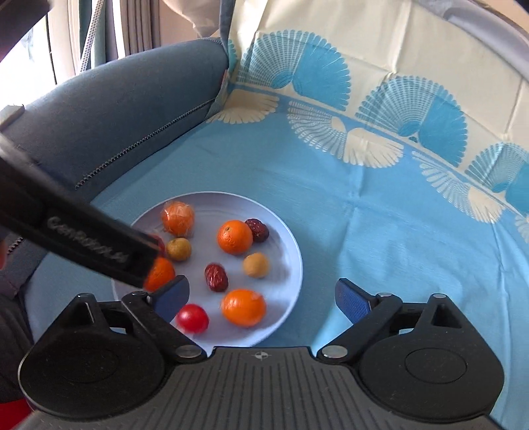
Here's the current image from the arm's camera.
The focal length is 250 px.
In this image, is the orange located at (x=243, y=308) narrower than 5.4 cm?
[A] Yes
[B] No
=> A
